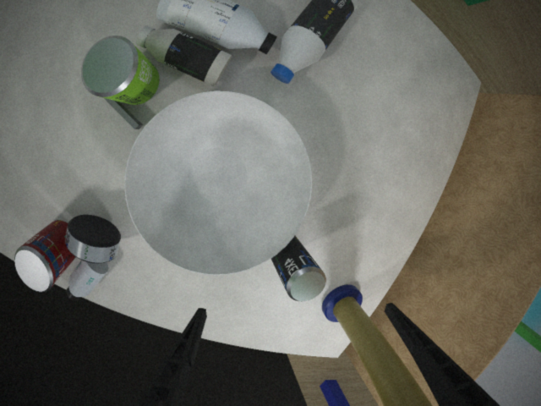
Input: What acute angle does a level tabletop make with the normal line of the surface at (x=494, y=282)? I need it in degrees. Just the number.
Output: 0
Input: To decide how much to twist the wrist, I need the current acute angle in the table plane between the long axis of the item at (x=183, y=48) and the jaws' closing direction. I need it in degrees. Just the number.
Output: 27
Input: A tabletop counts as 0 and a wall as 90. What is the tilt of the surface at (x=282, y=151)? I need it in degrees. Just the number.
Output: 49
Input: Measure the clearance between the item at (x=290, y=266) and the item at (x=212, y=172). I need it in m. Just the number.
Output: 0.008
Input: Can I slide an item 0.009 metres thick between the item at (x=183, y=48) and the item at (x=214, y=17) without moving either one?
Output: no
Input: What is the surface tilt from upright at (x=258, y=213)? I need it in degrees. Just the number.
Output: 49
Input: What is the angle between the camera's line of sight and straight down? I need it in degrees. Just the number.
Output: 22
